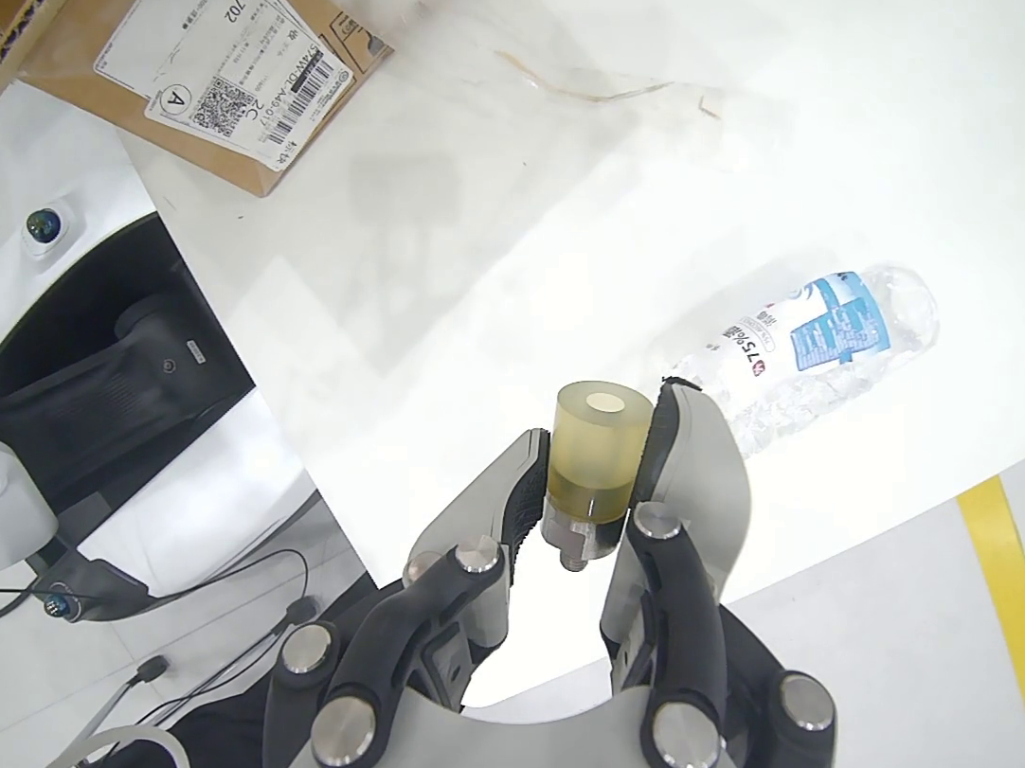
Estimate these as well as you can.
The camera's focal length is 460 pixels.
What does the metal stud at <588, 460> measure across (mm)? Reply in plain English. The real width of the metal stud at <588, 460> is roughly 21 millimeters.
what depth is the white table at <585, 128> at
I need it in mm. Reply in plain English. The white table at <585, 128> sits 290 millimeters from the camera.
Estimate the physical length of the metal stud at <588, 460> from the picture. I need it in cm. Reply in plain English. The overall length of the metal stud at <588, 460> works out to 4.8 centimeters.
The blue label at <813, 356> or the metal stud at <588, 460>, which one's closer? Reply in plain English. Of the metal stud at <588, 460> and the blue label at <813, 356>, the camera is closer to the metal stud.
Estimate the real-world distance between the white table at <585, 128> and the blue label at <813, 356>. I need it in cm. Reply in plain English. Taking depth into account, the white table at <585, 128> and the blue label at <813, 356> are 19.9 centimeters apart.
